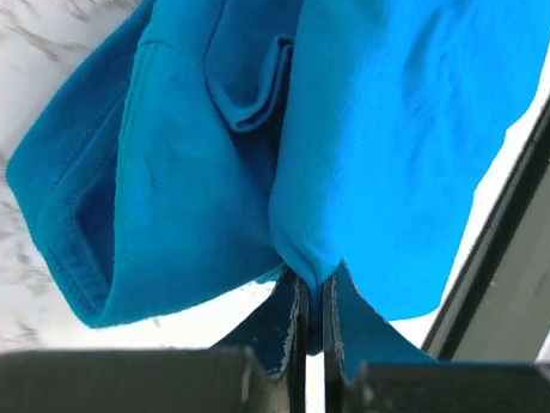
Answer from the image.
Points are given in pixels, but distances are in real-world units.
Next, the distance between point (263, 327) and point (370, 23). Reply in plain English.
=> Close to 7.9 cm.
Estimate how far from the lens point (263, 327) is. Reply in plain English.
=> 8.9 cm from the camera.
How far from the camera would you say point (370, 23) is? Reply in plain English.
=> Roughly 11.6 cm from the viewpoint.
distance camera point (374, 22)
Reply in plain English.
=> Roughly 11.6 cm.
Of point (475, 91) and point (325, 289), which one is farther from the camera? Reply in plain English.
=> Point (475, 91) is the more distant one.
